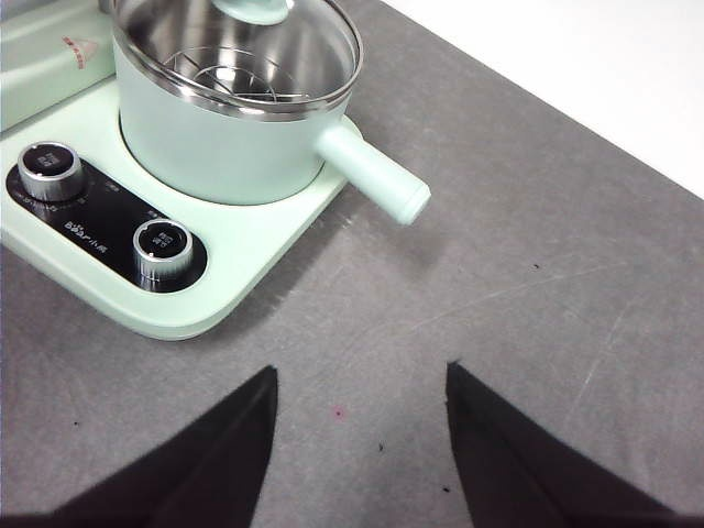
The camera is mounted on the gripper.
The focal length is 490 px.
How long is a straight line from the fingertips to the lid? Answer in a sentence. From the fingertips, the distance to the lid comes to 0.324 m.
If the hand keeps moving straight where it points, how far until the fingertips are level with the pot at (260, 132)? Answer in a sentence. Along the tool axis, the pot sits beyond the tool tip by 0.200 m.
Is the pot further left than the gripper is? yep
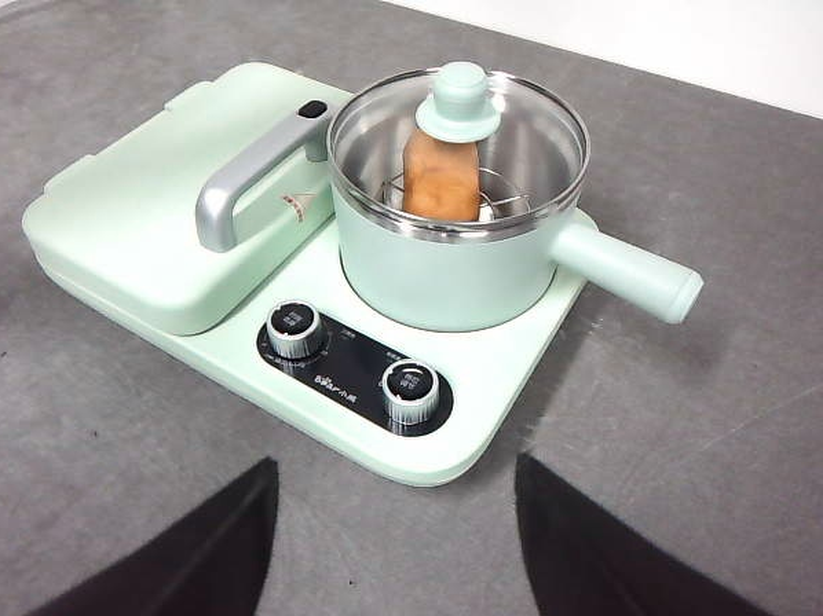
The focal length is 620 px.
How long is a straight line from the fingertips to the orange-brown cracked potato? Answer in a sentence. From the fingertips, the distance to the orange-brown cracked potato comes to 0.276 m.
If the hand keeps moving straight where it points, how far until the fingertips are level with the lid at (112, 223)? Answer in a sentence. Along the tool axis, the lid at (112, 223) sits beyond the tool tip by 0.310 m.
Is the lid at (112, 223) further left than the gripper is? yep
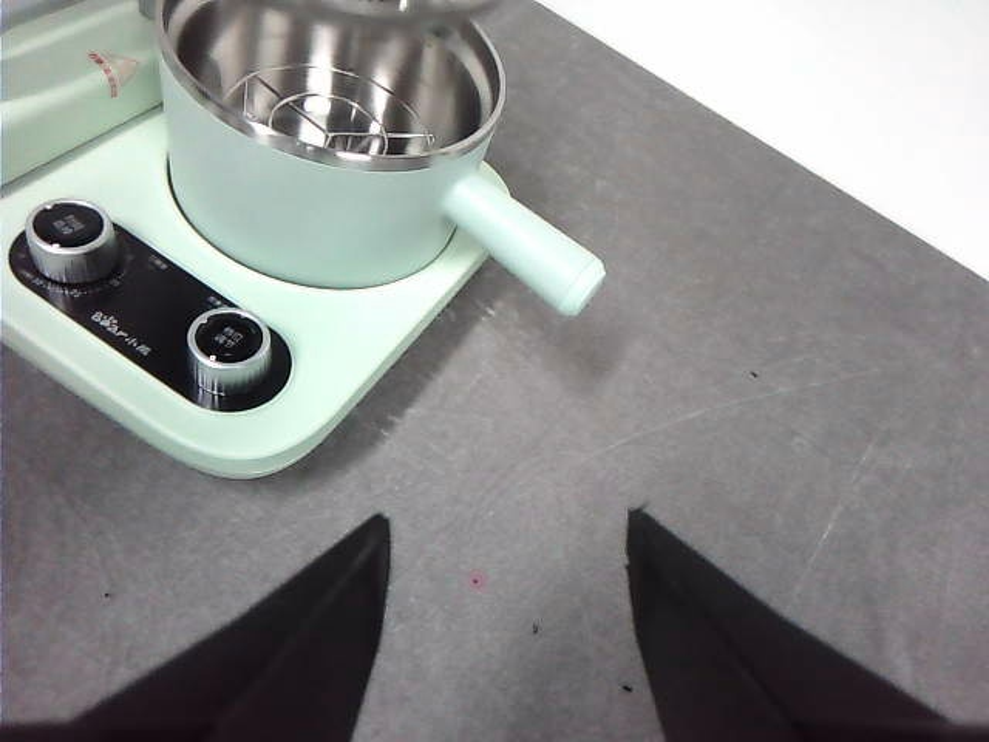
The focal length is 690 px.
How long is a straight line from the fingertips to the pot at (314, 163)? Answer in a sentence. From the fingertips, the distance to the pot comes to 0.212 m.
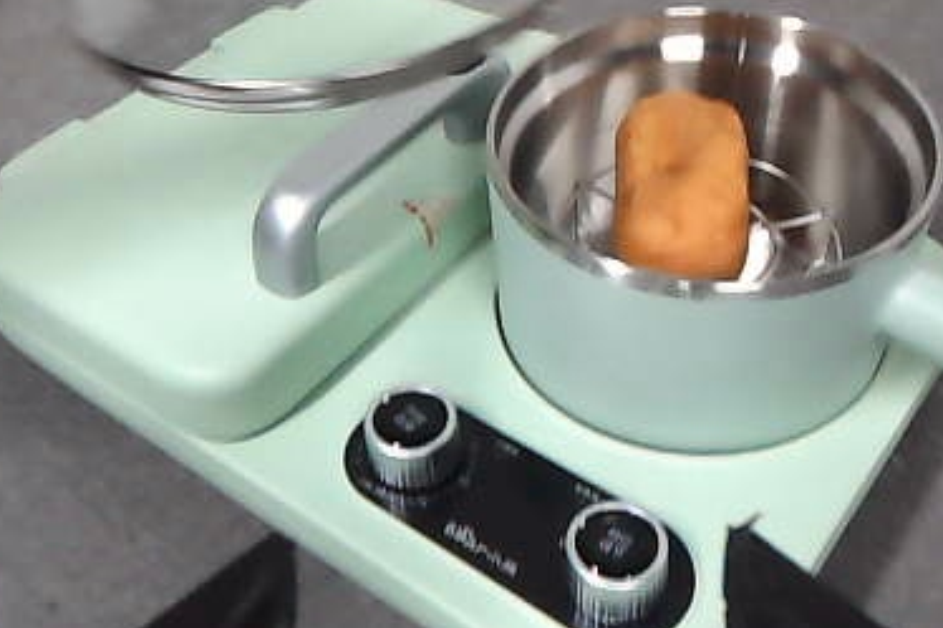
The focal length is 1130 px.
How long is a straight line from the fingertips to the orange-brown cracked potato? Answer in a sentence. From the fingertips, the distance to the orange-brown cracked potato comes to 0.293 m.
